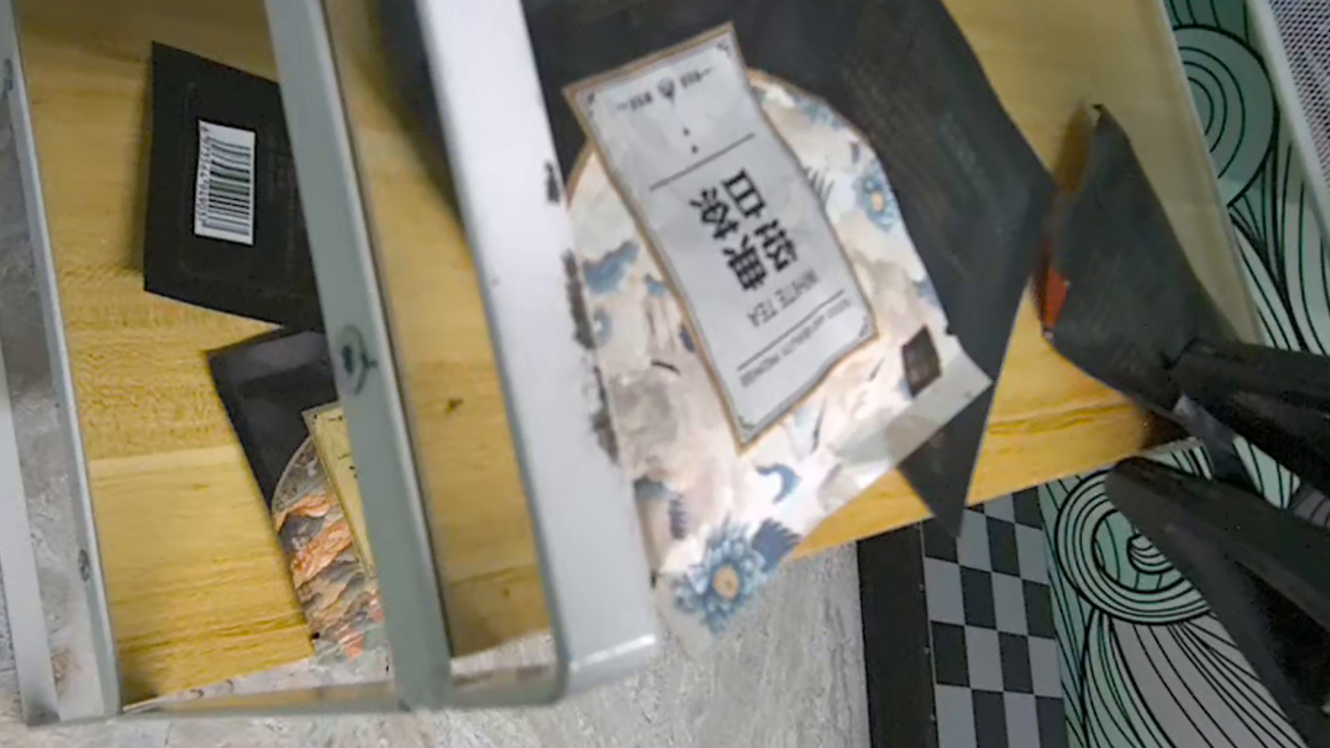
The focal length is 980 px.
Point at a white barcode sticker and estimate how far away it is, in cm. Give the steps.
Pixel: (219, 142)
Edge pixels: (222, 240), (228, 128)
Apparent size = sqrt((228 - 222)**2 + (240 - 128)**2) = 112 px
True size ~ 3.3 cm
Distance = focal length * true size / apparent size = 980 * 3.3 / 112 = 28.9 cm
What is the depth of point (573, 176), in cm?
12.4
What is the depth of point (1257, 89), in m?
0.693
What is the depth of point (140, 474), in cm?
26.2
